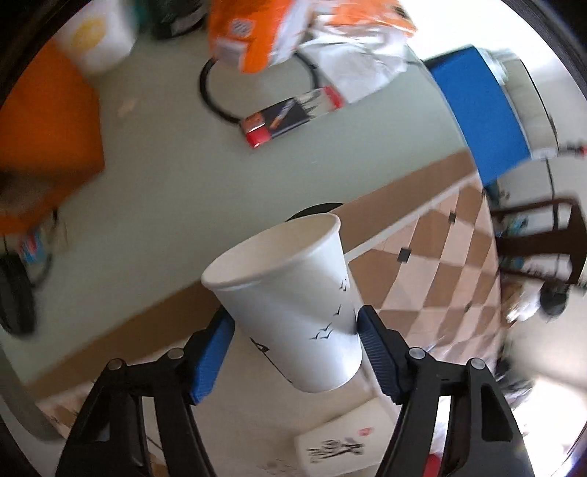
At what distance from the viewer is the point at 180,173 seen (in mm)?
139

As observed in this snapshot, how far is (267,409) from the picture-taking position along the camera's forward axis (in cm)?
16.6

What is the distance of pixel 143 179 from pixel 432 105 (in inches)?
12.74

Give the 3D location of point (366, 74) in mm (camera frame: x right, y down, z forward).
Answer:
(73, -179, 171)

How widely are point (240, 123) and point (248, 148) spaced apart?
0.074 ft

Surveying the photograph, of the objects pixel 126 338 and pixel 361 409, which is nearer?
pixel 126 338

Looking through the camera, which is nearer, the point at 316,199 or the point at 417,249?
the point at 316,199

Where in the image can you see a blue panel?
(481,106)

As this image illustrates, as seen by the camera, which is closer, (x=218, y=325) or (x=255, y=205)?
(x=218, y=325)

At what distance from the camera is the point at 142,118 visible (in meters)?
0.12

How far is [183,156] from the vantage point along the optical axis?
13.9 centimetres

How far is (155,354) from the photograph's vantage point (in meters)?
0.14

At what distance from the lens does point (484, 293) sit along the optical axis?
249mm

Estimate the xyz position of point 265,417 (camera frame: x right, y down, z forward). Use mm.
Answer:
(-27, 156, 166)

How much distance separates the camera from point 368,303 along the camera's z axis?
0.19m

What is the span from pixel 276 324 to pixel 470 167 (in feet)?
1.04

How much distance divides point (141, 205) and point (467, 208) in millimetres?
345

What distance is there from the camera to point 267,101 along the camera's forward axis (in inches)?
5.97
